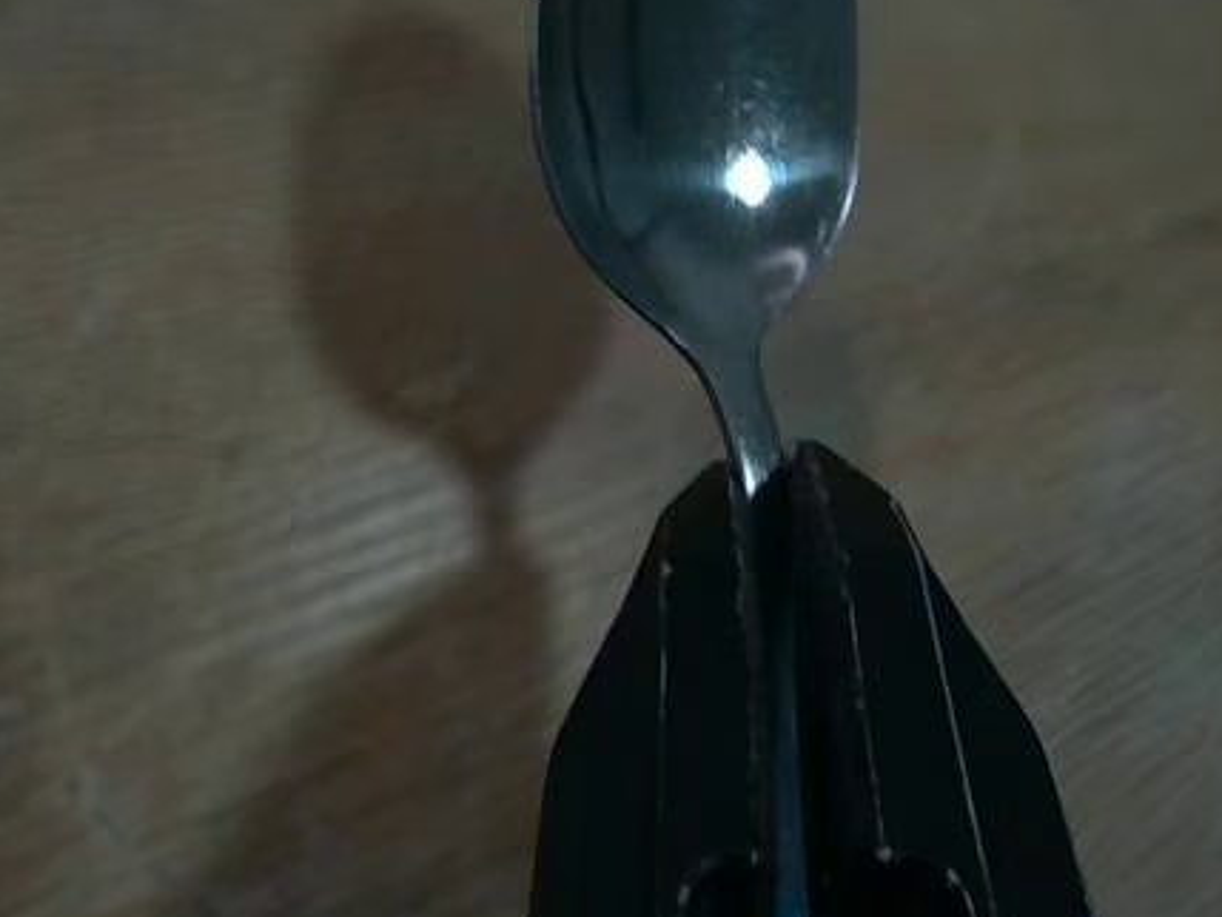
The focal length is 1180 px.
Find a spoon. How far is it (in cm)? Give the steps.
Pixel: (696, 32)
Opposite edges: (533, 89), (852, 82)
Span in pixels = √((852 − 533)² + (89 − 82)²) = 319 px
Physical span ≈ 3.0 cm
Distance from the camera = focal length × physical span / span in pixels = 1180 × 3.0 / 319 = 11.1 cm
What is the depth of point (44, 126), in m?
0.128
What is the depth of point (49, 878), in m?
0.109
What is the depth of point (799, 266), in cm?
11.0
